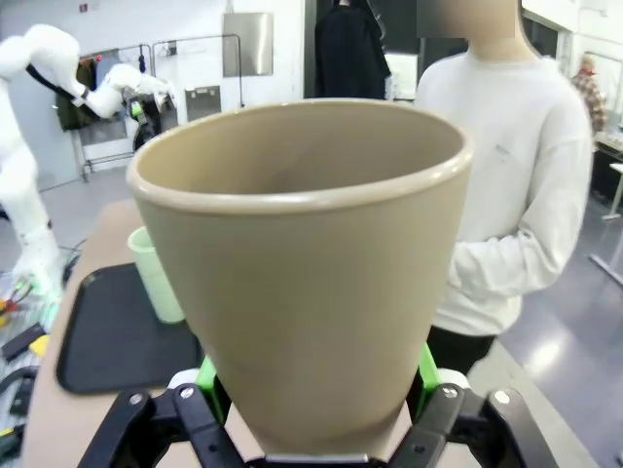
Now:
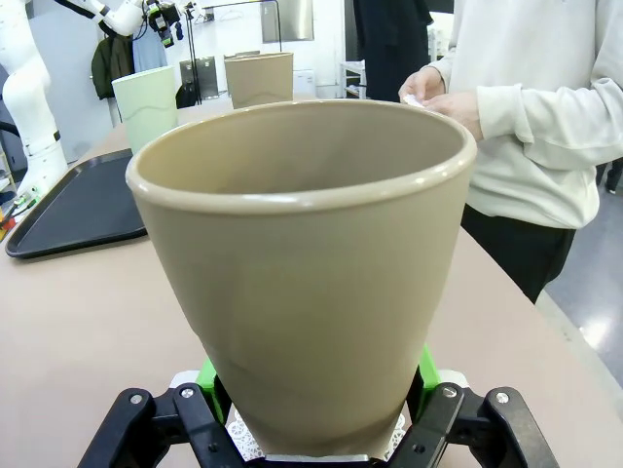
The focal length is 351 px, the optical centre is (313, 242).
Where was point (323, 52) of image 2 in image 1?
[282, 87]
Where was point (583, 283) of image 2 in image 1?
[527, 319]
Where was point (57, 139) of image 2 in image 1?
[50, 228]
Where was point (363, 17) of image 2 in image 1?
[324, 67]
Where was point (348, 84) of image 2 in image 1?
hidden
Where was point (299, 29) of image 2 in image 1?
[258, 65]
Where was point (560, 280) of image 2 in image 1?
hidden
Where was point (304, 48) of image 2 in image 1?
[263, 83]
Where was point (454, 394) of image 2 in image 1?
on the gripper
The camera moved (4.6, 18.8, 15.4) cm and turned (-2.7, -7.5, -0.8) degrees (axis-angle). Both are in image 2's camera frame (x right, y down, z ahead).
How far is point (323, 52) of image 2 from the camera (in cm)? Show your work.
Match in image 1: (282, 87)
Lens distortion: too large to triangulate
Estimated depth: about 378.1 cm
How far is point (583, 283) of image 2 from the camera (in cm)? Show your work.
Match in image 1: (527, 319)
Lens distortion: too large to triangulate
Estimated depth: about 151.6 cm
